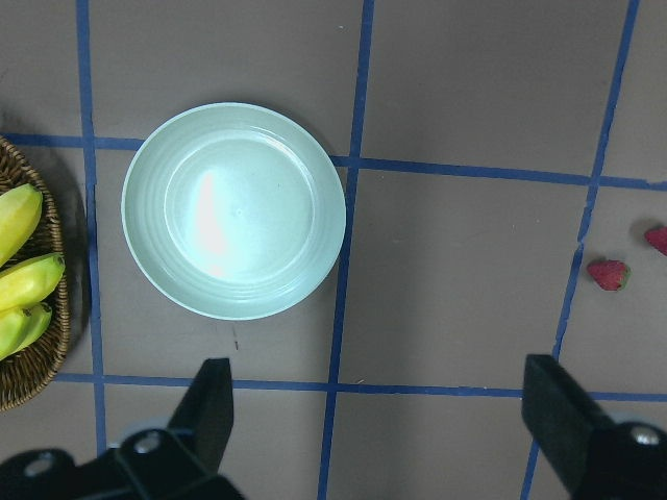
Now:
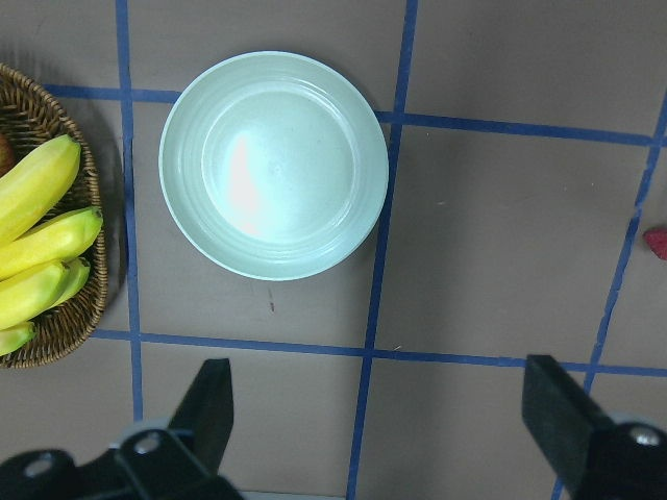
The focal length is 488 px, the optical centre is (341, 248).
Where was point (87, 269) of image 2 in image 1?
[48, 314]
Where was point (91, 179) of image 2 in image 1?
[53, 226]
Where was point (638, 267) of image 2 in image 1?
[584, 297]
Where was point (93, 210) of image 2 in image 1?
[55, 257]
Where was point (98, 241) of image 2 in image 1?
[60, 286]
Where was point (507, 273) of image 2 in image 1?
[462, 306]
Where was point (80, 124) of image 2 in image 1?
[43, 172]
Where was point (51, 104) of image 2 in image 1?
[13, 154]
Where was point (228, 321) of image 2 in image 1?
[193, 360]
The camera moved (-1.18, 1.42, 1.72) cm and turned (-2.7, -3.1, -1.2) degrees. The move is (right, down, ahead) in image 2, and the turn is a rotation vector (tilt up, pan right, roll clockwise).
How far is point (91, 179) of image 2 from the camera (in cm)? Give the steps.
Match in image 1: (53, 226)
Lens distortion: small
Without the rotation = (53, 226) rotated by (2.7, 3.1, 1.2) degrees = (87, 198)
Shift in y = 198 - 179 = 19 px
Pixels from centre = 198 - 248 = -50 px
Depth = (focal length * move down - pixels from centre * move ahead) / shift = (488 * 1.42 - (-50) * 1.72) / 19 = (692.96 - (-86)) / 19 = 778.96 / 19 = 41.0 cm
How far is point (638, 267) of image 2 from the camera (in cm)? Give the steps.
Match in image 1: (584, 297)
Lens distortion: small
Without the rotation = (584, 297) rotated by (2.7, 3.1, 1.2) degrees = (616, 280)
Shift in x = 616 - 638 = -22 px
Pixels from centre = 616 - 341 = 275 px
Depth = (focal length * move right - pixels from centre * move ahead) / shift = (488 * (-1.18) - 275 * 1.72) / (-22) = (-575.84 - 473) / (-22) = -1048.84 / (-22) = 47.7 cm
